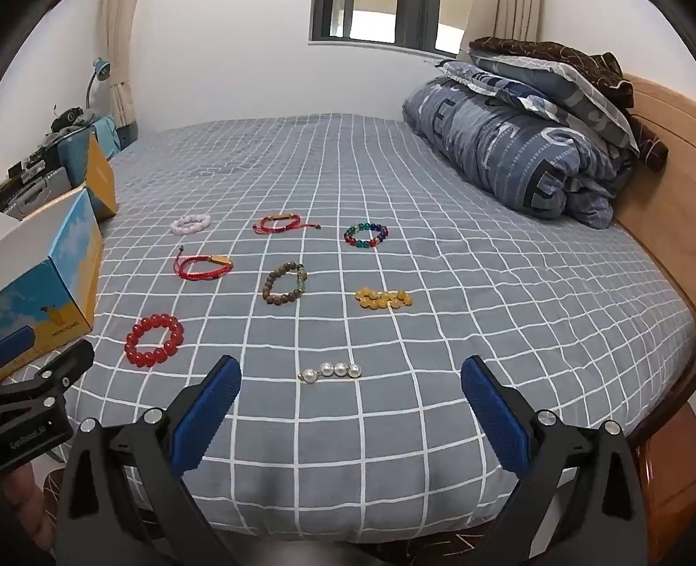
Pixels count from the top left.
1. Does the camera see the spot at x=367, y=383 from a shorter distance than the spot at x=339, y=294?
Yep
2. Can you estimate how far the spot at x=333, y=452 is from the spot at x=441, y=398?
10.0 cm
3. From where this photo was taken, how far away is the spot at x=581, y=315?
27.6 cm
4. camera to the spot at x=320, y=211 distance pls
45.8 cm
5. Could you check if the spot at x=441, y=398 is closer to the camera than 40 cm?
Yep
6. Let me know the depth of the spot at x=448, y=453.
17.0 cm
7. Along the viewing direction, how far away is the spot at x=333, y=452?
17.1 cm
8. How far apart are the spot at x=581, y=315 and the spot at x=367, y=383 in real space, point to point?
31.7 cm
